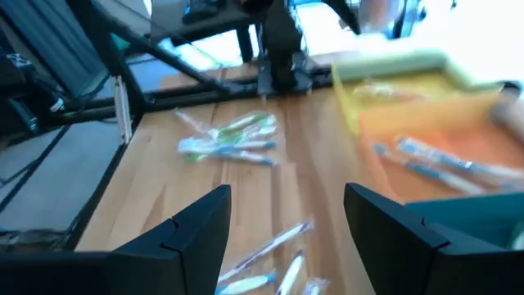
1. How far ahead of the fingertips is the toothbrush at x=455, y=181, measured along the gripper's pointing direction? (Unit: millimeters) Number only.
246
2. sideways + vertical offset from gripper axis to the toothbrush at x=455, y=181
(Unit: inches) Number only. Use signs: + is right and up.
[+10.4, -4.9]
